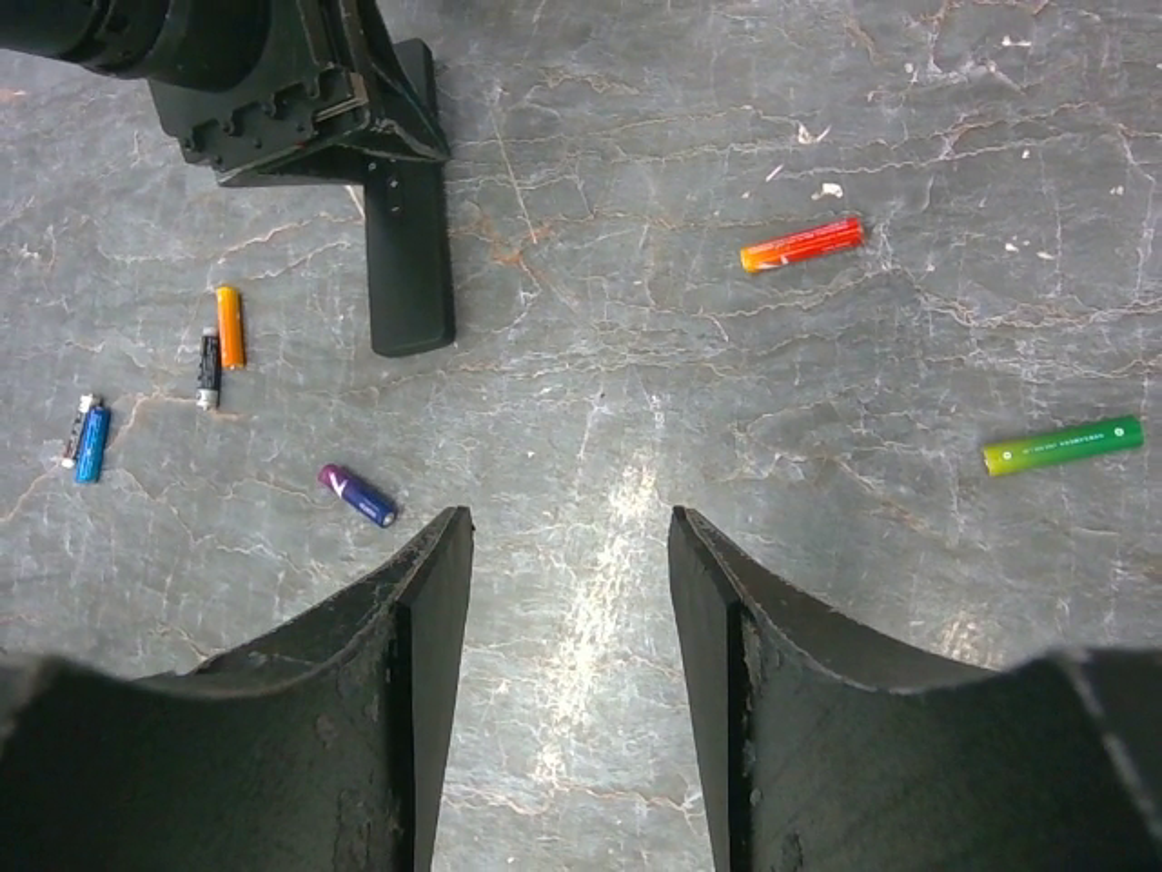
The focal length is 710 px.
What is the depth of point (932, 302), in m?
0.247
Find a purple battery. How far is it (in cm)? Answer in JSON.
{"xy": [336, 480], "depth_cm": 32.7}
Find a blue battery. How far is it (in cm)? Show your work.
Position in the image: (95, 435)
Edge pixels: (85, 482), (99, 405)
Size in the image = √((99 - 85)² + (482 - 405)²) = 78 px
True size ≈ 4.4 cm
Depth = focal length × true size / size in the image = 710 × 4.4 / 78 = 40.1 cm
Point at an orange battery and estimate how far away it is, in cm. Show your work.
Position in the image: (841, 235)
Edge pixels: (742, 264), (861, 228)
Size in the image = √((861 - 742)² + (264 - 228)²) = 124 px
True size ≈ 4.2 cm
Depth = focal length × true size / size in the image = 710 × 4.2 / 124 = 24.0 cm
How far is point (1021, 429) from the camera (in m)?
0.232
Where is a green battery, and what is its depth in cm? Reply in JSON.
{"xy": [1115, 435], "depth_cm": 21.4}
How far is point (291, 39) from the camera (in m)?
0.230
